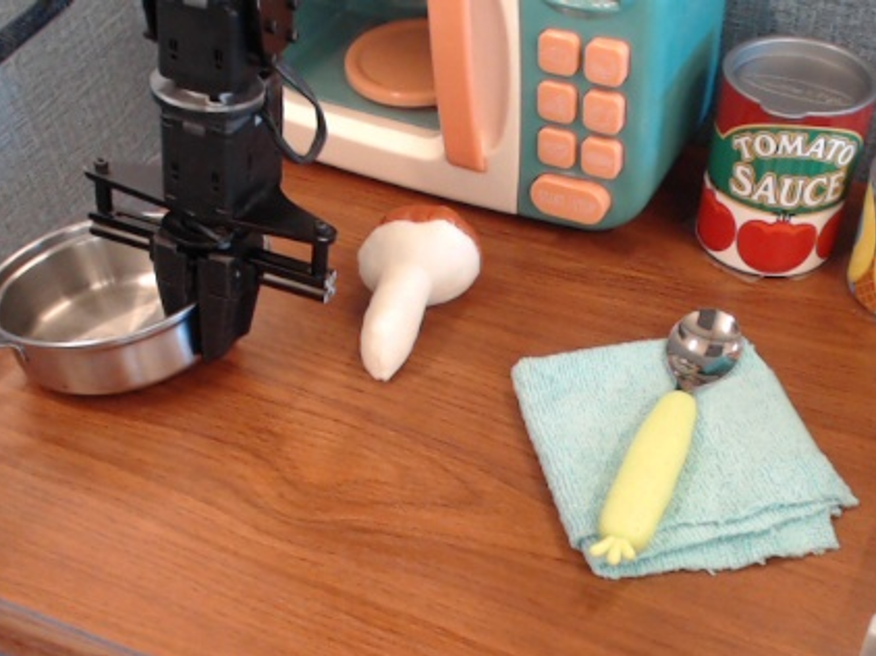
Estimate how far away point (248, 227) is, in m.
0.476
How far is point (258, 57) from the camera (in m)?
0.448
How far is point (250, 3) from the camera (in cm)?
44.0
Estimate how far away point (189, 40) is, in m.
0.435
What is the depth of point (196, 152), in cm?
46.1
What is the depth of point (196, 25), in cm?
43.2
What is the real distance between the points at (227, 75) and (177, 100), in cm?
2.0
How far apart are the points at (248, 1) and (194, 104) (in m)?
0.040
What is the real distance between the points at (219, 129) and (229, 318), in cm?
7.7
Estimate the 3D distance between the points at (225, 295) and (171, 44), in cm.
9.6
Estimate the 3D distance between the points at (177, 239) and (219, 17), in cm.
9.3
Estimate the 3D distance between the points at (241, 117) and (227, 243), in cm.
5.5
